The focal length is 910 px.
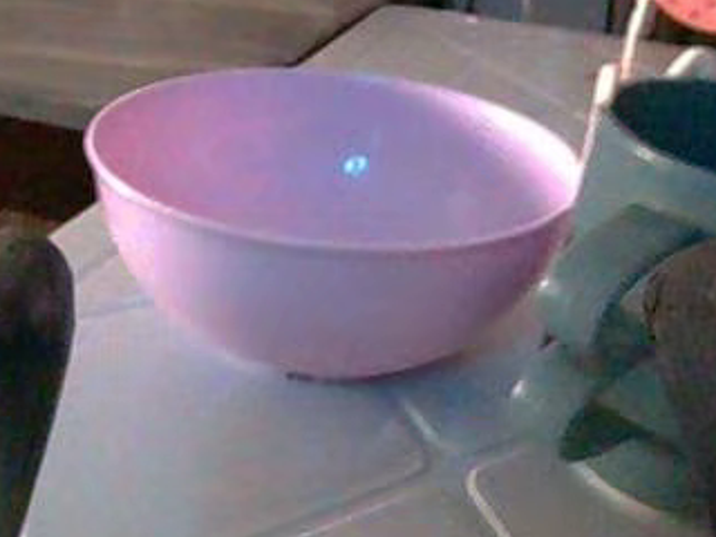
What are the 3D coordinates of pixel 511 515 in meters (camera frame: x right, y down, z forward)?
(0.033, 0.054, 0.204)

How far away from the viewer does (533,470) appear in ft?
0.710

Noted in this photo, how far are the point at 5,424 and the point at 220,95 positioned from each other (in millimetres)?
218

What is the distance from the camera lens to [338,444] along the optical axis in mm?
218

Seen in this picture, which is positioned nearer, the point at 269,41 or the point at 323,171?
the point at 323,171

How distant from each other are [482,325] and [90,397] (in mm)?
98

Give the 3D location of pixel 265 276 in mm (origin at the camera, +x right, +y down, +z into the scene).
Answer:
(-21, 2, 197)

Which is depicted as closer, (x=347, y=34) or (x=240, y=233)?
(x=240, y=233)

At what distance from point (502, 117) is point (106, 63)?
10.55 inches

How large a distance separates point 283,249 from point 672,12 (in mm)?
490

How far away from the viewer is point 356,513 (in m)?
0.199

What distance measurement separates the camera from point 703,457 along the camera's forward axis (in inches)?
3.62

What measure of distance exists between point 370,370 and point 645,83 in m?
0.095

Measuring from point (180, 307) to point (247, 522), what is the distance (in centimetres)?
5.6

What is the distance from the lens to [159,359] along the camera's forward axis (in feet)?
0.785

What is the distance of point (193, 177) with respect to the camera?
0.271 metres

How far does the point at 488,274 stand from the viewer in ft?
0.658

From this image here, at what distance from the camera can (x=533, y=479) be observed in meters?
0.214

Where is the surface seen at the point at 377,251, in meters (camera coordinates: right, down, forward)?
(0.003, -0.004, 0.188)

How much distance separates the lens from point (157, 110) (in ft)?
0.870

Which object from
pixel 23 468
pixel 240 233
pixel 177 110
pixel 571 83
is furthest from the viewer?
pixel 571 83

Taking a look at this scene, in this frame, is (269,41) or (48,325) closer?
(48,325)

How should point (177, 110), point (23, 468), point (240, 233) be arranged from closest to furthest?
point (23, 468), point (240, 233), point (177, 110)
